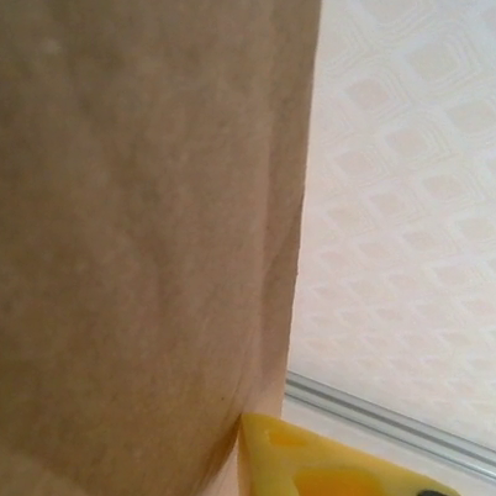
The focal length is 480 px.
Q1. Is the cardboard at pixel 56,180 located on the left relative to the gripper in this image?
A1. yes

